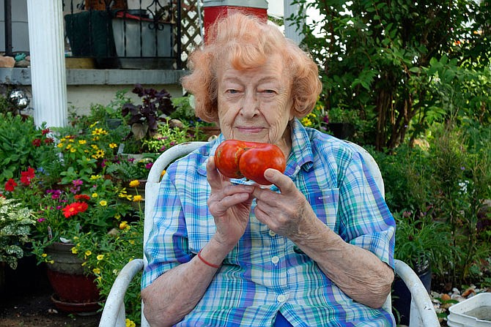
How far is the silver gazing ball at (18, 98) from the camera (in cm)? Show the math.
Edge pixels: (11, 91), (27, 107)
Real size ≈ 19.7 cm
Size in the image = √((27 − 11)² + (107 − 91)²) = 23 px
Focal length ≈ 630 px
Depth = focal length × real size / size in the image = 630 × 19.7 / 23 = 539.6 cm
